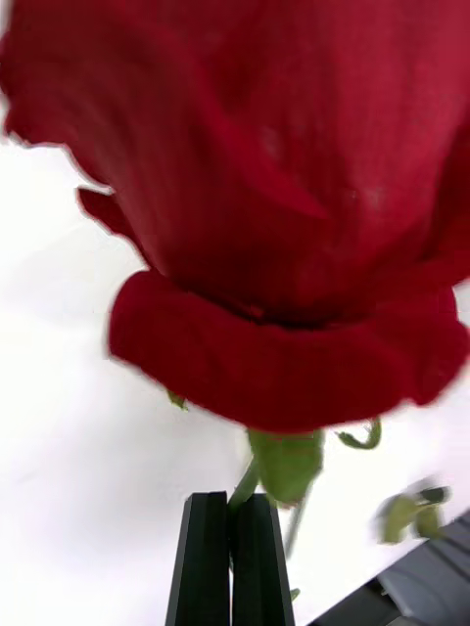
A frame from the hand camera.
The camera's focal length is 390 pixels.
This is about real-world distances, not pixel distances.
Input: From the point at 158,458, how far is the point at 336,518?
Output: About 21.3 centimeters.
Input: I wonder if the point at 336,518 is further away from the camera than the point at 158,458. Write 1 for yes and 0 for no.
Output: 1
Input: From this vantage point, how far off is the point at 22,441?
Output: About 25.8 centimeters.
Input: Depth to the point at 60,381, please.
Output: About 26.5 centimeters.
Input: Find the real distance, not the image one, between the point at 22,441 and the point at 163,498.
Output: About 11.7 centimeters.
